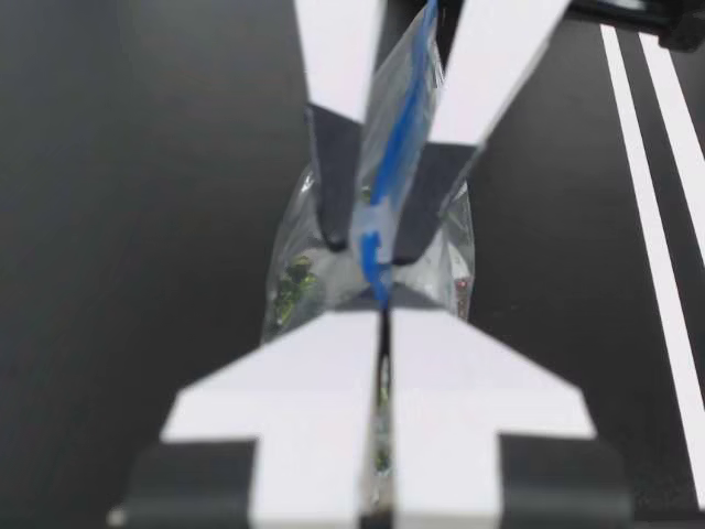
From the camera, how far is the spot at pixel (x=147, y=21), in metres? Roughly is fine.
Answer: 0.49 meters
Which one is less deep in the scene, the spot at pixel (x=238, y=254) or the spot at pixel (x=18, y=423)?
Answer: The spot at pixel (x=18, y=423)
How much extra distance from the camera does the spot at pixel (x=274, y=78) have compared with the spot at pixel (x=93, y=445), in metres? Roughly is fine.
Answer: 0.16 meters
